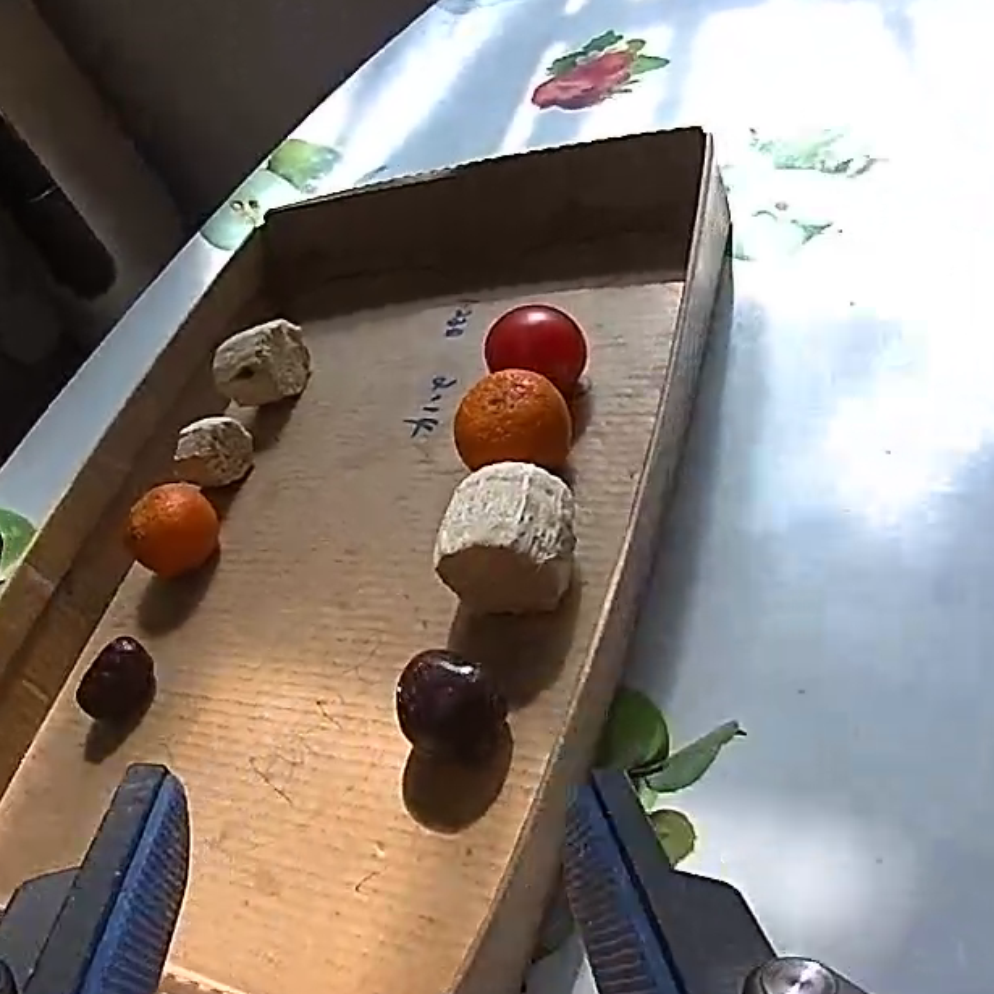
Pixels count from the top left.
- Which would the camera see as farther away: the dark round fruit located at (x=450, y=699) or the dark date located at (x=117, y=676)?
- the dark date
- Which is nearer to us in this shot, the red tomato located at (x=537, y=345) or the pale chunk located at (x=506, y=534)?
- the pale chunk
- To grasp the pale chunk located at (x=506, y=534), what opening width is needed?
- 3.5 centimetres
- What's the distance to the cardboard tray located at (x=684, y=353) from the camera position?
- 25.1 centimetres
